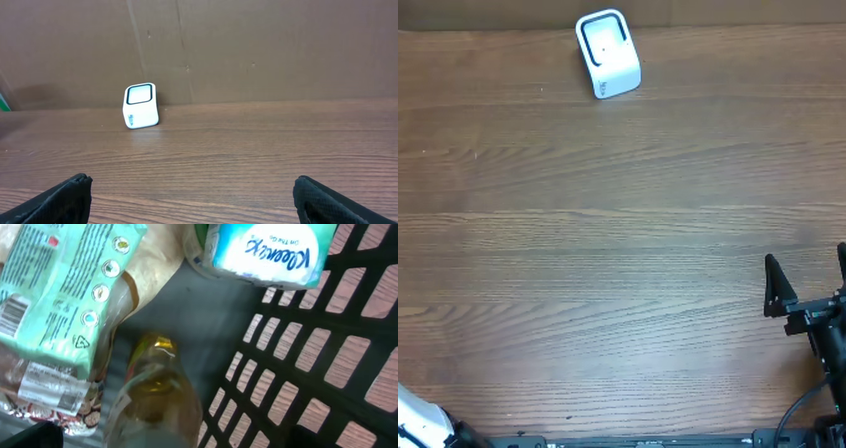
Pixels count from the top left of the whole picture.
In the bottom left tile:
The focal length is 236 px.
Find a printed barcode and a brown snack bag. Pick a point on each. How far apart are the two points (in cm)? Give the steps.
Printed barcode: at (11, 315), depth ≈ 15.4 cm
Brown snack bag: at (47, 394), depth ≈ 19.3 cm
Gap across the image ≈ 6.0 cm
Depth gap = 19.3 − 15.4 = 3.9 cm
Total distance = √(gap across the image² + depth gap²) = √(6.0² + 3.9²) = 7.2 cm
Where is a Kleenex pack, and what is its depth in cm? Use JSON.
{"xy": [268, 246], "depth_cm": 10.2}
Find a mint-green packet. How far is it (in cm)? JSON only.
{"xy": [62, 278], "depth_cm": 16.0}
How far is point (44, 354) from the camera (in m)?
0.17
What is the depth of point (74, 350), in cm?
16.4
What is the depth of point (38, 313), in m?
0.16
